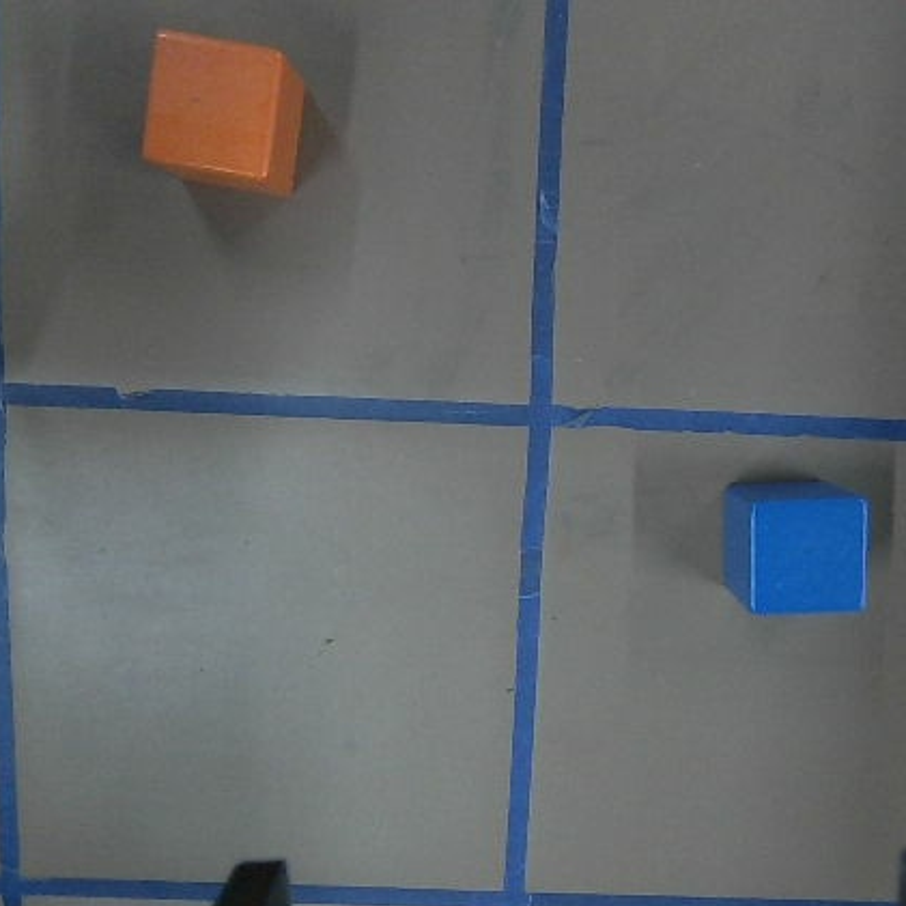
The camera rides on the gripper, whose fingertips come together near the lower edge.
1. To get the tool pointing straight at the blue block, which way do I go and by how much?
105 mm to the right, then 23 mm up
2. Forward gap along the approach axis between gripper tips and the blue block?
about 257 mm
